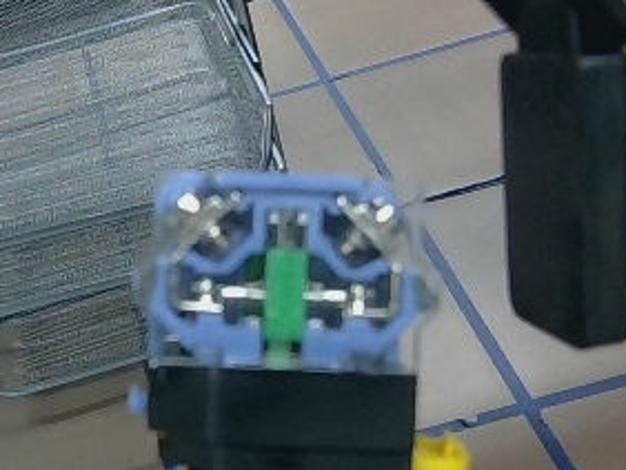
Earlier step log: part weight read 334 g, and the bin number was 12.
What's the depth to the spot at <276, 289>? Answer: 12.0 centimeters
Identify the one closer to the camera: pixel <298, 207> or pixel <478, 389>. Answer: pixel <298, 207>
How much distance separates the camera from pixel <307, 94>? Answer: 105.4 centimeters
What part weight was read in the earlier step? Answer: The part weight was read as 334 g.
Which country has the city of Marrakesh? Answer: Morocco
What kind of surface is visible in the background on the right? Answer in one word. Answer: Tiles
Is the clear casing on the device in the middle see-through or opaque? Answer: The casing is see-through, so the metal parts inside can be seen.
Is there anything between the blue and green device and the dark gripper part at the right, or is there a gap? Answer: There is a gap
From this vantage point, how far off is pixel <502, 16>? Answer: 14.6 centimeters
